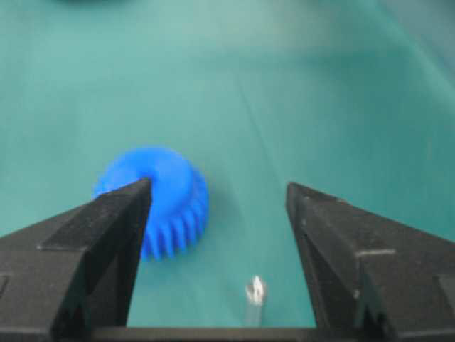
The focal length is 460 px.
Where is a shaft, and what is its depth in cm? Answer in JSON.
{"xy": [255, 292], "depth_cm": 29.4}
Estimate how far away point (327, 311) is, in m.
0.12
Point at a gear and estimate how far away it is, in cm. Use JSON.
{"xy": [160, 196], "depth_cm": 29.9}
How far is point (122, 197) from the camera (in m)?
0.13
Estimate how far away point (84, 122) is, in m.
0.41
